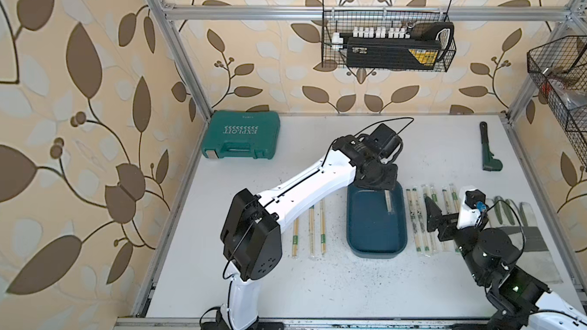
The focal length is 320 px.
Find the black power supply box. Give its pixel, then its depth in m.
(363, 53), 0.850 m
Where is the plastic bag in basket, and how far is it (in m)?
(572, 97), 0.746 m
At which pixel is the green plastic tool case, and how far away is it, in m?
(253, 134), 1.110 m
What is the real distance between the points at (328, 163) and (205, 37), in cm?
70.8
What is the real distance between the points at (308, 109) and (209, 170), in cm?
42.1
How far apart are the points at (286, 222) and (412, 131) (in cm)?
79.4
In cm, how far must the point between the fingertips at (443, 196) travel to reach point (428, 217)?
7.1
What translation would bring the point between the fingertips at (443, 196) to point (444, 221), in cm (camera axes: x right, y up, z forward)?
-2.5, -4.2, -8.1
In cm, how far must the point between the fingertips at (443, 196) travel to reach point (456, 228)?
10.3
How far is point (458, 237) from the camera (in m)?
0.678
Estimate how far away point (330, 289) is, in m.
0.837
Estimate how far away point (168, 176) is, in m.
1.007
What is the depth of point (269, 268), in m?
0.527
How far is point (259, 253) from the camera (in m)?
0.476
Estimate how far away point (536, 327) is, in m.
0.559
